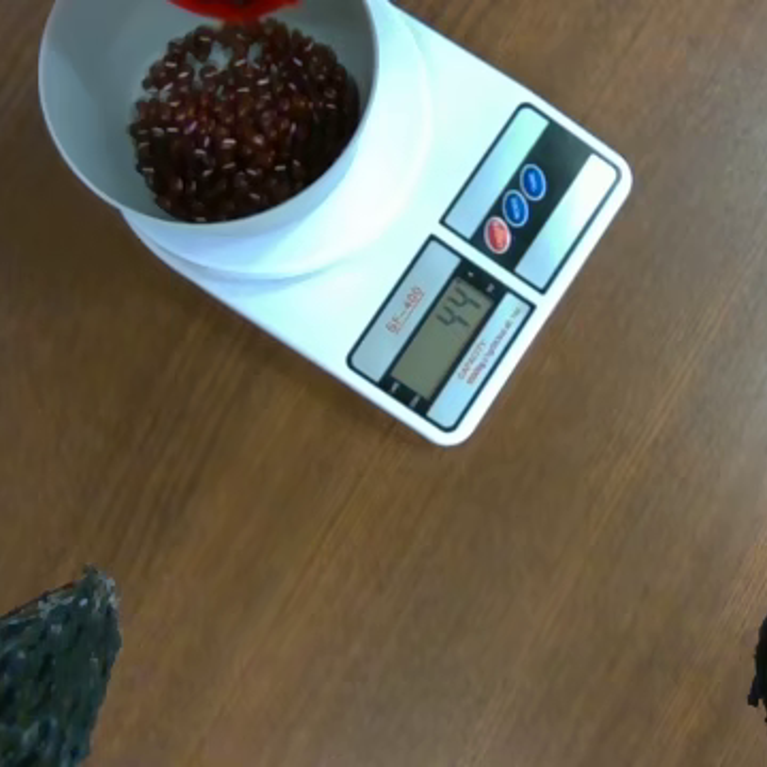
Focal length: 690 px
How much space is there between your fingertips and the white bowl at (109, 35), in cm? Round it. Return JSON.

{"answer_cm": 27}

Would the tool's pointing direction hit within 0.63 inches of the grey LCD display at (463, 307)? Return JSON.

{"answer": false}

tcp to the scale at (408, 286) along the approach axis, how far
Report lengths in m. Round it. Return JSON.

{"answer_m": 0.22}

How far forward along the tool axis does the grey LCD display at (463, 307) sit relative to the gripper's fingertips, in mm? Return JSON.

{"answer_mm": 214}

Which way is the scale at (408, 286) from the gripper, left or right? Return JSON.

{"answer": "left"}

